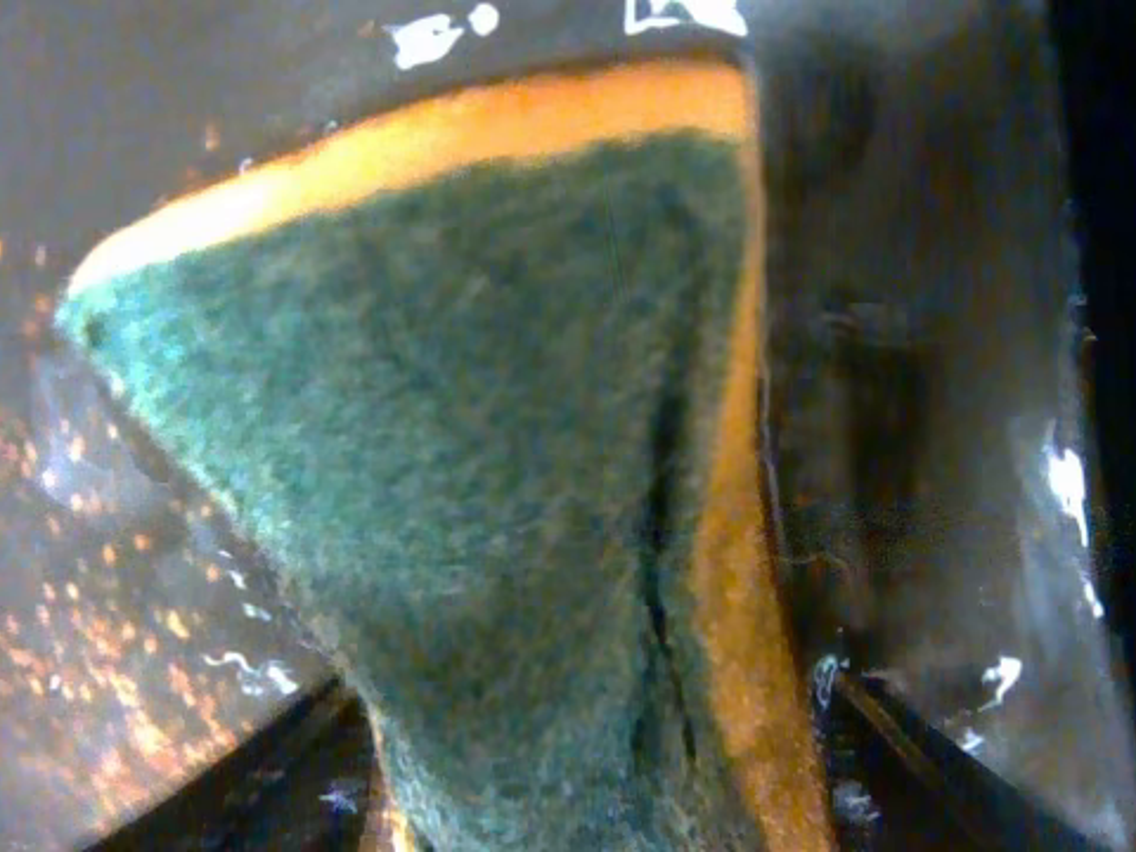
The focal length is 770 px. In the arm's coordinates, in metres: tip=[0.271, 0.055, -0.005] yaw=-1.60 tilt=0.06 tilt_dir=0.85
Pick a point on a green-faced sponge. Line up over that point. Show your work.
Green-faced sponge: pixel (488, 476)
Spot straight below the gripper: (595, 704)
Offset right in the picture ≈ -0.011 m
Offset up in the picture ≈ 0.034 m
Picture right, in the arm's axes = (cos(yaw), sin(yaw)) = (cos(-1.60), sin(-1.60)) = (-0.029, -1.000)
Picture up, in the arm's axes = (-sin(yaw), cos(yaw)) = (1.000, -0.029)
Move = offset right × picture right + offset up × picture up = -0.011 × (-0.029, -1.000) + 0.034 × (1.000, -0.029) = (0.034, 0.010) m
Target = tip + move = (0.271, 0.055) + (0.034, 0.010) = (0.305, 0.065) m
Length of the move = √(0.034² + 0.010²) = 0.035 m
Lined up before moving (within 0.02 m)? 0.035 ≥ 0.02, so no
